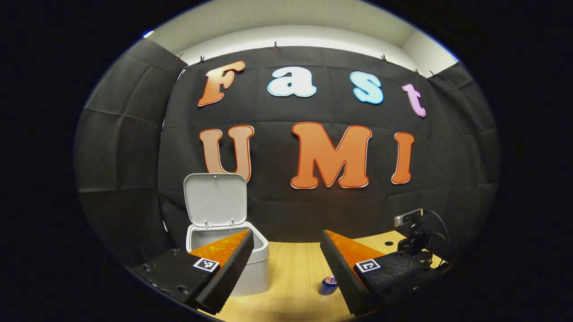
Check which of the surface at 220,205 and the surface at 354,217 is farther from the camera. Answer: The surface at 354,217
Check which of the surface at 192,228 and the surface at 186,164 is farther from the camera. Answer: The surface at 186,164
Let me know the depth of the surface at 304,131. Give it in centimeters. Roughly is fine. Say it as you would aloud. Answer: Sixty-seven centimetres
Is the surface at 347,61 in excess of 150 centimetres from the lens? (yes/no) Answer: No
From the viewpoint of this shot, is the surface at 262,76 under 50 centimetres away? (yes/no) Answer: No
